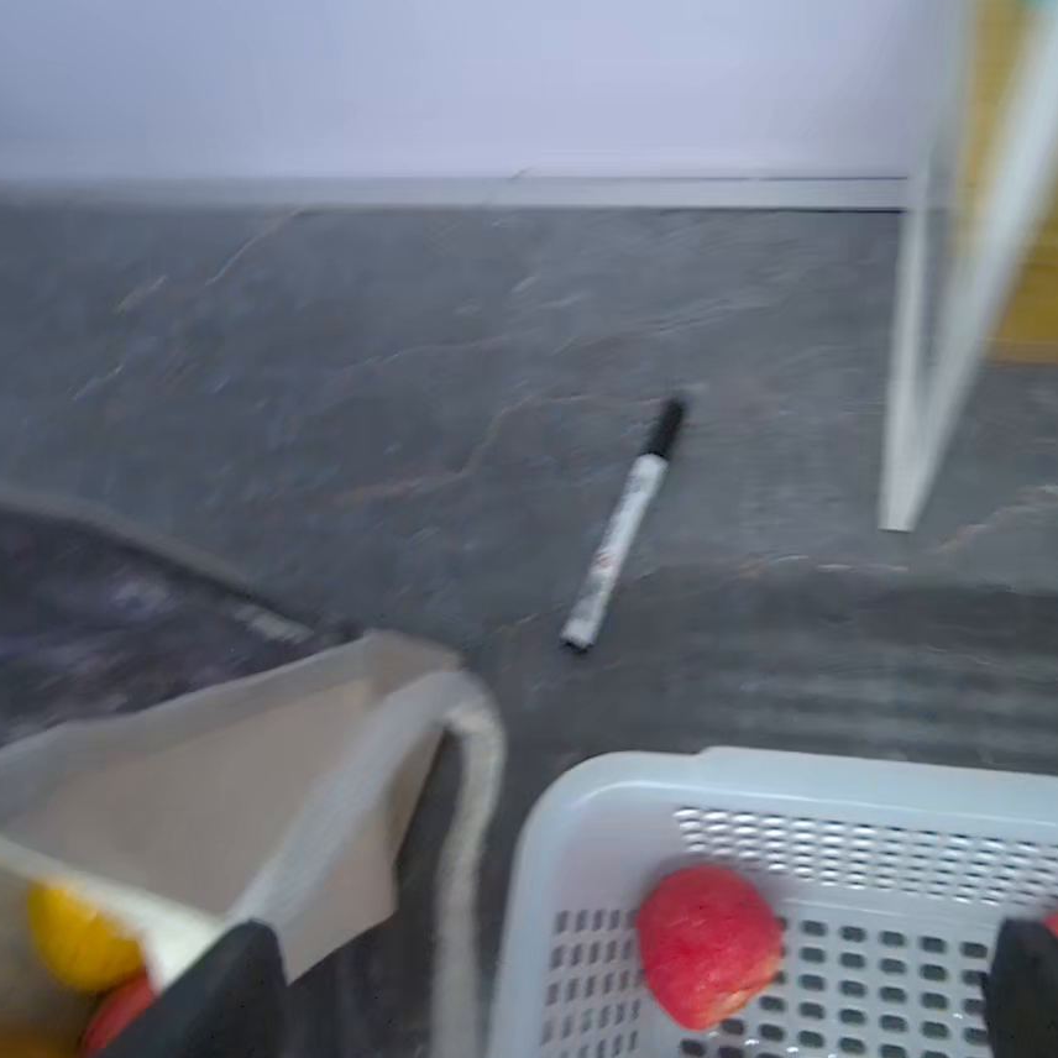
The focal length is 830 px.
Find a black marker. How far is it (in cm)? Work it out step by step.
Position in the image: (622, 520)
Edges: (573, 649), (681, 393)
Span in pixels = √((681 - 573)² + (649 - 393)²) = 278 px
Actual span ≈ 14.0 cm
Depth = focal length · actual span / span in pixels = 830 · 14.0 / 278 = 41.8 cm
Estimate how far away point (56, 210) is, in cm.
62.3
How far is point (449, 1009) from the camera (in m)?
0.371
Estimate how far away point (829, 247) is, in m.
0.476
